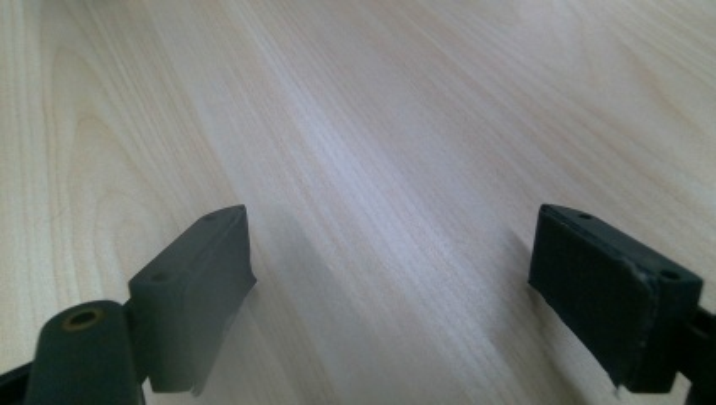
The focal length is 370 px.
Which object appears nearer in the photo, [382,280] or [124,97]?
[382,280]

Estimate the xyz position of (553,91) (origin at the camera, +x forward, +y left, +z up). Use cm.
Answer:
(13.3, -7.1, 4.0)

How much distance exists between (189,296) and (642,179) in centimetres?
13.3

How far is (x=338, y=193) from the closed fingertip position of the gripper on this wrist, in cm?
1.9

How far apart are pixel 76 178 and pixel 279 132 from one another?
71 mm

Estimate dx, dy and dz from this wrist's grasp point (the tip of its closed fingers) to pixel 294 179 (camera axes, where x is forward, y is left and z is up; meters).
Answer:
(0.009, 0.030, 0.014)

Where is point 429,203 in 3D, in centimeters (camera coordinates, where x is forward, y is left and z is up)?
(11.6, -2.3, 0.0)

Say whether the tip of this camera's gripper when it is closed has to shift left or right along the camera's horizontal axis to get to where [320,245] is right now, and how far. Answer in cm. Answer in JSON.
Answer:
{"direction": "left", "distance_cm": 2.0}

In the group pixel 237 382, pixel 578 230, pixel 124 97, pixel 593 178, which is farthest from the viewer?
pixel 124 97

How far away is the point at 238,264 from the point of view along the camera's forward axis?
8.4 centimetres

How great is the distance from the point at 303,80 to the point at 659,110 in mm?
127

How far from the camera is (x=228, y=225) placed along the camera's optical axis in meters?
0.080

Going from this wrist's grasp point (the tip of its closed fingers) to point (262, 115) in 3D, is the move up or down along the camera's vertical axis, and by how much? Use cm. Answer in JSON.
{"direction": "up", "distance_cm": 3.8}

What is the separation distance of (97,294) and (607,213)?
0.509 feet

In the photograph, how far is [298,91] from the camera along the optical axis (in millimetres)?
137

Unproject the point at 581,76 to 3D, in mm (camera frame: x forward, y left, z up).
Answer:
(135, -83, 46)

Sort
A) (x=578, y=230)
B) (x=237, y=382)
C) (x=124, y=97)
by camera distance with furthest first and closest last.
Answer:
1. (x=124, y=97)
2. (x=237, y=382)
3. (x=578, y=230)

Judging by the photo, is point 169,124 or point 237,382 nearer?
point 237,382

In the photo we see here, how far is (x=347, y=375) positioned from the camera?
9.6 centimetres

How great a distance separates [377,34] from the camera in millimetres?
149

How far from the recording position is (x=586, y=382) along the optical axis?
0.093 m

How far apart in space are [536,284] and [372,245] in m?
0.048

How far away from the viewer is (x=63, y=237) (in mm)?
115

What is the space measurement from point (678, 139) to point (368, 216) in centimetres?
10.7

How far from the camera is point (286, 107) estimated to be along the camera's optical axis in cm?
13.4

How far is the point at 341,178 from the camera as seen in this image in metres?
0.121

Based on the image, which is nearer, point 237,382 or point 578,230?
point 578,230
